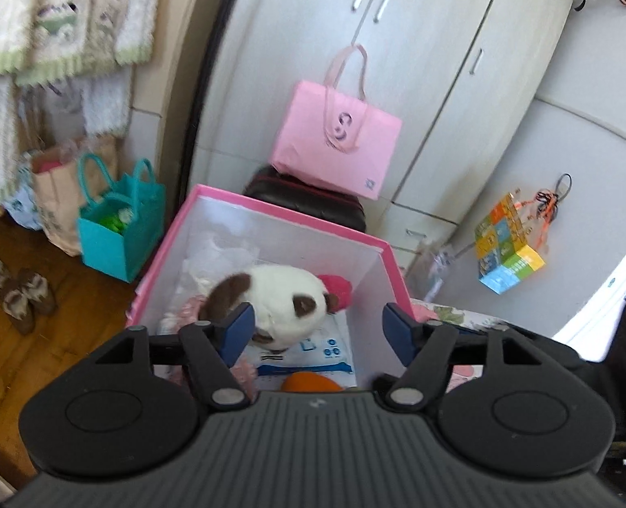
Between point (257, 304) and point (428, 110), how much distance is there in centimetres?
89.3

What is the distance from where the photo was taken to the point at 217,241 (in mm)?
300

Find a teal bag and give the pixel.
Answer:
(120, 234)

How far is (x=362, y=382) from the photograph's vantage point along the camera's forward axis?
0.284 m

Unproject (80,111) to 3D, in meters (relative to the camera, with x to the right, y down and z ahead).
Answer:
(-0.842, -0.499, 0.763)

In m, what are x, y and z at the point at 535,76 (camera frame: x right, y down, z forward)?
(0.812, -0.630, 0.739)

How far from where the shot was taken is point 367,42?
703mm

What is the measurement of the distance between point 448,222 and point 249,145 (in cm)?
83.0

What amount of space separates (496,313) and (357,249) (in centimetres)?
80.3

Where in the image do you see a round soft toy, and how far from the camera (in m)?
[279, 300], 0.231 m

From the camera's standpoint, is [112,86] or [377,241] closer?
[377,241]

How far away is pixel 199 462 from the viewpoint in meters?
0.042

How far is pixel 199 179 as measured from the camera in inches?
37.39

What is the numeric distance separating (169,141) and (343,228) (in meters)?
0.980

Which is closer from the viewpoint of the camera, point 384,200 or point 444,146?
point 444,146

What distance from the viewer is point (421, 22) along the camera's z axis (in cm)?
65.5

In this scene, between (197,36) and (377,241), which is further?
(197,36)

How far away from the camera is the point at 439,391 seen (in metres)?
0.064

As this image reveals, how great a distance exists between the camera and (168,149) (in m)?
1.020
